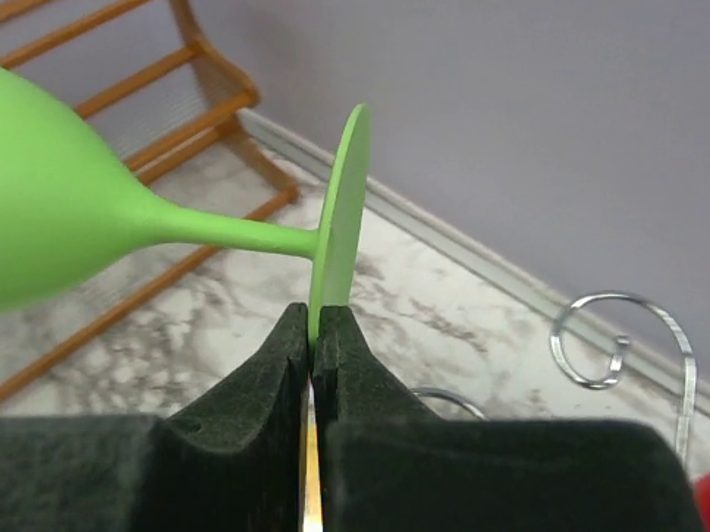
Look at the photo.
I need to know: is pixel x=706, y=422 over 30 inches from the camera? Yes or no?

no

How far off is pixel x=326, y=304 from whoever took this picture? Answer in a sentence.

Relative to the camera, pixel x=326, y=304 sits at a depth of 6 inches.

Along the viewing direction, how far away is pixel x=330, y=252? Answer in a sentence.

In this image, the depth of pixel x=330, y=252 is roughly 5 inches.

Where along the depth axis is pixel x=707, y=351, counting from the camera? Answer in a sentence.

Pixel x=707, y=351 lies at roughly 22 inches from the camera.

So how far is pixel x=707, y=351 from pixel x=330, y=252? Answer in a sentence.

distance from pixel x=707, y=351 to pixel x=330, y=252 is roughly 22 inches

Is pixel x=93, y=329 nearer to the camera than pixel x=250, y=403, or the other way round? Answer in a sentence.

Of pixel x=250, y=403 and pixel x=93, y=329, the camera is closer to pixel x=250, y=403.

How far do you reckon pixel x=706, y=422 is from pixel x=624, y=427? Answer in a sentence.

The actual distance between pixel x=706, y=422 and pixel x=624, y=427 is close to 25 inches.

